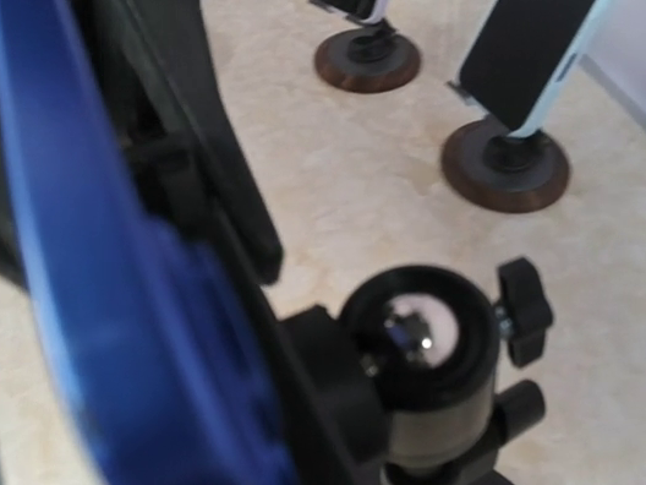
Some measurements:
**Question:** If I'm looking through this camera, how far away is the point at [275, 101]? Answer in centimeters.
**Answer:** 50.4 cm.

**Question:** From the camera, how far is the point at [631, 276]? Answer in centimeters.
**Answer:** 37.4 cm.

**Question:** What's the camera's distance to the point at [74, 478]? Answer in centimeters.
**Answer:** 30.8 cm.

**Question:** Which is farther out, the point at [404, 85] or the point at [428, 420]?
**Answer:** The point at [404, 85].

